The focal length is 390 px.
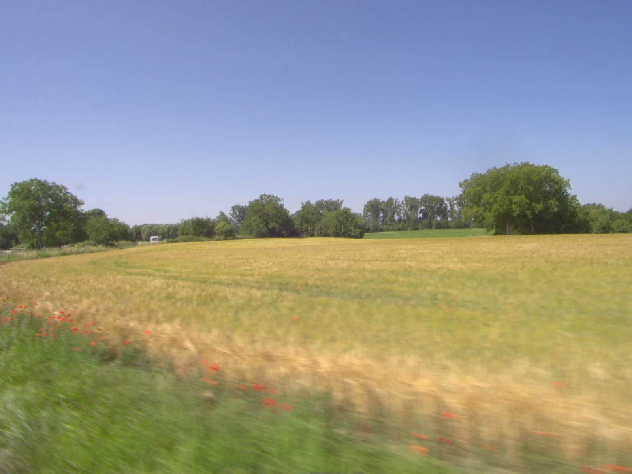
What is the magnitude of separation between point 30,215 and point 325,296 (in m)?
71.8

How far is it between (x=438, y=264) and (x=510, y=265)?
2.91 metres

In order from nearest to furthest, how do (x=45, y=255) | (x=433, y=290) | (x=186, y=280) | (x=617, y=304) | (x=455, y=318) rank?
(x=455, y=318) → (x=617, y=304) → (x=433, y=290) → (x=186, y=280) → (x=45, y=255)

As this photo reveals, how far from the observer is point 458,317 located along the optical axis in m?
7.34

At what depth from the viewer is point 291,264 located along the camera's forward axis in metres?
20.7

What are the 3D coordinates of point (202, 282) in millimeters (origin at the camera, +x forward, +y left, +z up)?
(13404, 3931, -1525)

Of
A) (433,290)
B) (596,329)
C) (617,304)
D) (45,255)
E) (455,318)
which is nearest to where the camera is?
(596,329)

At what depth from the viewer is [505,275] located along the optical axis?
43.8 feet

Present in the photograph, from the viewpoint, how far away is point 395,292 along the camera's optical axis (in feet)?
35.5

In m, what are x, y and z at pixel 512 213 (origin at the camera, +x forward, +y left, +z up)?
(78.84, -40.06, 4.69)

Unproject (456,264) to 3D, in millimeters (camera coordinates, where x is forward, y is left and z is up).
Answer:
(16867, -6166, -1175)

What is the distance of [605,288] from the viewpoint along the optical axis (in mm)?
10117

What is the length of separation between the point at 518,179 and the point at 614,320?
265 ft

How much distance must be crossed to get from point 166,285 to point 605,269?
15.7 metres

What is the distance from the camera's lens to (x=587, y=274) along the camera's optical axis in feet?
42.9

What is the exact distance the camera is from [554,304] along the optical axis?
8.33 m

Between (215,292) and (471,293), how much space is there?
6.92 metres

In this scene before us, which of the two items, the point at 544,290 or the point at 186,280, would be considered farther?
the point at 186,280

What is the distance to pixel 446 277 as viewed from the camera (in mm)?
13443

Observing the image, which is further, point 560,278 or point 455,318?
point 560,278

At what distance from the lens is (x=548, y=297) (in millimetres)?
9250

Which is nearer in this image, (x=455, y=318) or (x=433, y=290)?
(x=455, y=318)

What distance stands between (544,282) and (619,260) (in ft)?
28.6
